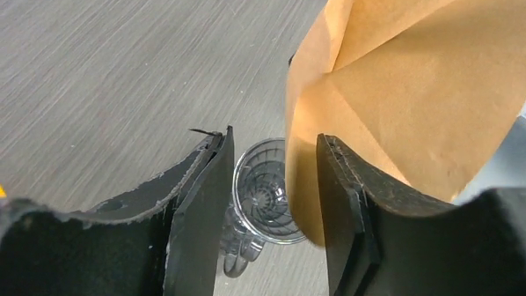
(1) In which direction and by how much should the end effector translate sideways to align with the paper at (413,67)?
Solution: Right by 5.7 centimeters
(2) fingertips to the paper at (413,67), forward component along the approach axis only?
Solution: About 1.8 centimeters
